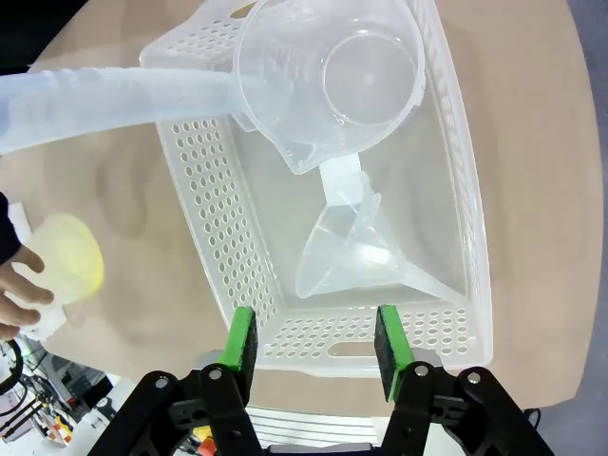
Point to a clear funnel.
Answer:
[355,253]

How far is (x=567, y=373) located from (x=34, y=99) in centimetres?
46.2

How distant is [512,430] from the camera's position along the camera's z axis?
6.9 centimetres

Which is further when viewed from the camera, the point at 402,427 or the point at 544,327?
the point at 544,327

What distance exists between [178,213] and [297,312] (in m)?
0.171

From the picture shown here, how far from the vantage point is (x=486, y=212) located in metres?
0.252

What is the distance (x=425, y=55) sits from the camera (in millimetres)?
229

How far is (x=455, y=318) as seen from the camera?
267mm

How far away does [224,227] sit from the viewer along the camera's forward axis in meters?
0.293

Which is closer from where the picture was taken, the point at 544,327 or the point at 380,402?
the point at 544,327

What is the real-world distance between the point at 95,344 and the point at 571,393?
30.61 inches

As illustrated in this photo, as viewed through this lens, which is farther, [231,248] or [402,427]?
[231,248]

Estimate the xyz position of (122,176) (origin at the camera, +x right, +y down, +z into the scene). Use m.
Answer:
(-0.229, -0.071, 0.383)

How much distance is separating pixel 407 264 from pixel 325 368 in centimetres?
11.3

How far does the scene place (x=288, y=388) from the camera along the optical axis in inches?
15.87

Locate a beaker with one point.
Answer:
[337,81]

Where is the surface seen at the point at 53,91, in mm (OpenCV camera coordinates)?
(-106, -60, 108)

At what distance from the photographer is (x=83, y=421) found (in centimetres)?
66.3

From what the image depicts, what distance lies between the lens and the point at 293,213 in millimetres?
316
